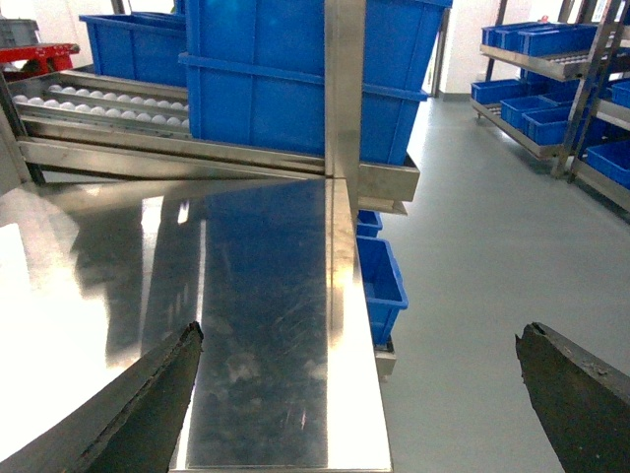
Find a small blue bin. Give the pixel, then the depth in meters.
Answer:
(379, 281), 1.299 meters

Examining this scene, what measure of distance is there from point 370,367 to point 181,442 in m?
0.17

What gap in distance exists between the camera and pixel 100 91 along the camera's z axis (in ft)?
3.70

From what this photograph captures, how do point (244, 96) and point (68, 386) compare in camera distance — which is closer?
point (68, 386)

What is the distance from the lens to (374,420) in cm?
31.1

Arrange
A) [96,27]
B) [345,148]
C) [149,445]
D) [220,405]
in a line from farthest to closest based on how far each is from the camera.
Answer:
[96,27] → [345,148] → [220,405] → [149,445]

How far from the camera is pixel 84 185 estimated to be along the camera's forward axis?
28.72 inches

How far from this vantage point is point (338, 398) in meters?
0.33

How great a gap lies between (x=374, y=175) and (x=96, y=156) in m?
0.54

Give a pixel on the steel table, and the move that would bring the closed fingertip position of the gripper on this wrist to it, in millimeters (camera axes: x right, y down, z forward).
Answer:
[256,296], offset (-83, 34, 345)

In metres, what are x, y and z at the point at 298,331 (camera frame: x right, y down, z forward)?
(-0.023, 0.086, 0.397)

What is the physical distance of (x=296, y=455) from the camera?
0.29 m

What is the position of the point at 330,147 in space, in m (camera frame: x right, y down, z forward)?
(0.015, -0.181, 0.724)

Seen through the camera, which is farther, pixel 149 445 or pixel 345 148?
pixel 345 148

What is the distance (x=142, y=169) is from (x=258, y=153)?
0.731 feet

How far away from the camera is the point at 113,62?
115.3 cm

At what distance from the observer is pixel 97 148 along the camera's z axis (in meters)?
0.75

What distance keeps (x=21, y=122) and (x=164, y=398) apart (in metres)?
0.88

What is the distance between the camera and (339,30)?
621 millimetres
